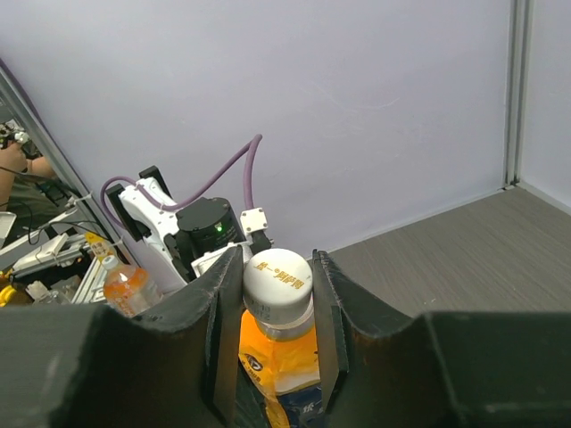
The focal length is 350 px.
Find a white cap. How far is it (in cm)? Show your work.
Location: (278, 276)
Endpoints: (277, 249), (277, 325)
Span in pixels = 325 - 249 = 76 px
Real span ~ 3.0 cm
Depth = focal length * real span / span in pixels = 350 * 3.0 / 76 = 13.8 cm
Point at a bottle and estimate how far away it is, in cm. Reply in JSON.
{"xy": [129, 289], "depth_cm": 76.9}
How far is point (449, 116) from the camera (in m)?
0.832
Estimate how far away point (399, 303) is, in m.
0.704
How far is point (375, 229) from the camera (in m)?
0.956
